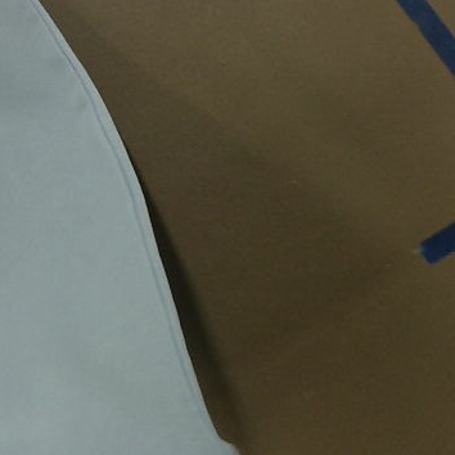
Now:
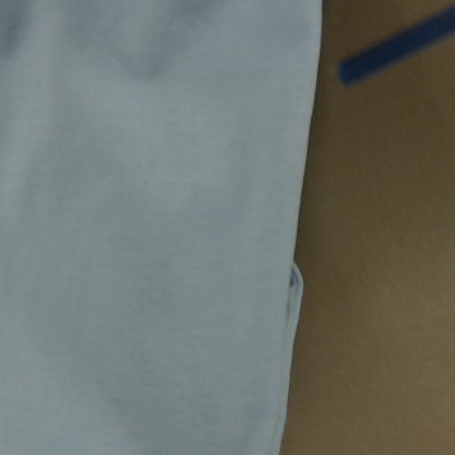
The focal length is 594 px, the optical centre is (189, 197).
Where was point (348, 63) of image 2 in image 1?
[431, 244]
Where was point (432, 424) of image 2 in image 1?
out of view
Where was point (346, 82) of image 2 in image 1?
[431, 261]
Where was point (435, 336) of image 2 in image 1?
out of view
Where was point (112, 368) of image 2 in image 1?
out of view
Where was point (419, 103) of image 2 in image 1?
out of view
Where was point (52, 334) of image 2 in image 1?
out of view
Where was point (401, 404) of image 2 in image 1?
out of view
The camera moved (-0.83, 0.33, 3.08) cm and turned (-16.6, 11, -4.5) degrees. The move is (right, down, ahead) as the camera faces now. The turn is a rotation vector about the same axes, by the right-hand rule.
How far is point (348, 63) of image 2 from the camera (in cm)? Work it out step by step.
Match in image 1: (431, 244)
Lens distortion: small
Corrected for the turn = (431, 244) rotated by (16.6, -11, 4.5) degrees = (311, 86)
Disparity in x = 311 - 348 = -37 px
Pixels from centre = 311 - 189 = 122 px
Depth = (focal length * move right - pixels from centre * move ahead) / disparity = (594 * (-0.83) - 122 * 3.08) / (-37) = (-493.02 - 375.76) / (-37) = -868.78 / (-37) = 23.5 cm
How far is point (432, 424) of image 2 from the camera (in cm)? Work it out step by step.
Match in image 1: out of view, so can't triangulate
Estimated depth: about 25.0 cm
